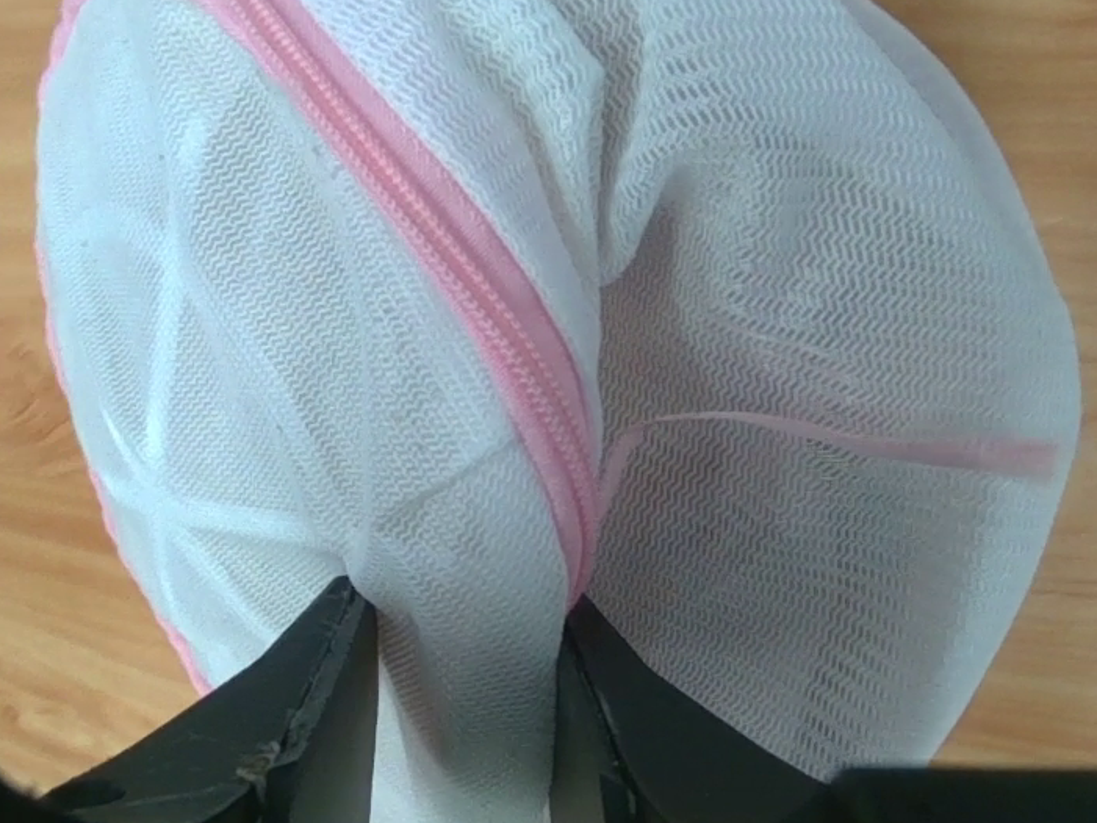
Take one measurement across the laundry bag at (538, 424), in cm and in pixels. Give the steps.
True size ~ 14.7 cm
Edge pixels: (74, 424), (1075, 424)
Apparent size = 1075 - 74 = 1001 px
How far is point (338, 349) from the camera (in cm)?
12.6
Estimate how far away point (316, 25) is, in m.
0.114
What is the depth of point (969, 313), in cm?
12.7
